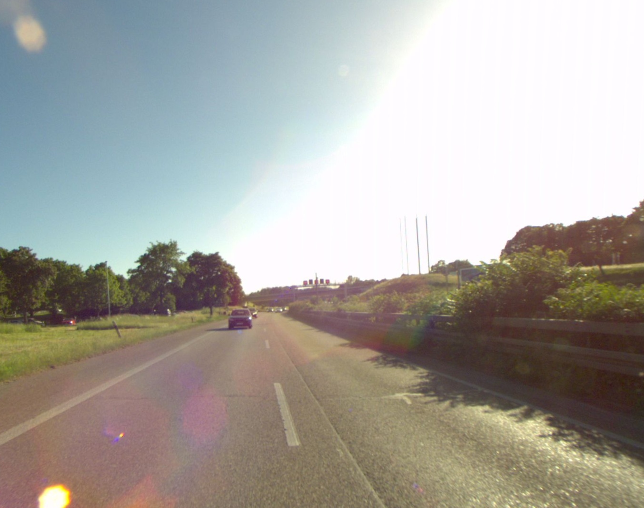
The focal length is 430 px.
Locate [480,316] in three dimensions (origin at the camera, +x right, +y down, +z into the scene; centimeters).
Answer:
(368, 155, 1090)

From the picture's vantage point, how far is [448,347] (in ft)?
37.3

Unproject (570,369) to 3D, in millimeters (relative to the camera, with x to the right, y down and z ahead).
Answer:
(4007, 1944, 7553)

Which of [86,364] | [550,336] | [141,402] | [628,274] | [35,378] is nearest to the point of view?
[141,402]

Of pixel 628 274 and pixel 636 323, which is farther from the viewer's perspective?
pixel 628 274

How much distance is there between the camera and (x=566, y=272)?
11253 millimetres

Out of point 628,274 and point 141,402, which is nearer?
point 141,402

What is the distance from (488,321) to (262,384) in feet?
17.7

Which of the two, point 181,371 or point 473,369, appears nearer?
point 473,369

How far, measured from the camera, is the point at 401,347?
15161 mm

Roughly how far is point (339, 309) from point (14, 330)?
28.0 m

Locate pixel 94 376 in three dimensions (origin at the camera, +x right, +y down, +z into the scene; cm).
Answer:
(-599, 315, 1031)

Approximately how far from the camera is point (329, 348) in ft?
54.1

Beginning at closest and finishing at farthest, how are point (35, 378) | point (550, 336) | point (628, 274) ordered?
point (550, 336) < point (35, 378) < point (628, 274)

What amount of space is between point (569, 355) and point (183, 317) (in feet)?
158

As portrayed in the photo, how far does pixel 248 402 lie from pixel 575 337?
5.70 m

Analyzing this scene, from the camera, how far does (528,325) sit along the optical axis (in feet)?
29.8

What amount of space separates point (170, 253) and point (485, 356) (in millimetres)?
67645

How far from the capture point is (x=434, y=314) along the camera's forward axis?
15.3 m

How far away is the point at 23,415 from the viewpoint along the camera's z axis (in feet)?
20.7

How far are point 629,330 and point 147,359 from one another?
12.6m

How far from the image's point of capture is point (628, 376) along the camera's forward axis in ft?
21.6

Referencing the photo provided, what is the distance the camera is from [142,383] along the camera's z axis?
9.10m
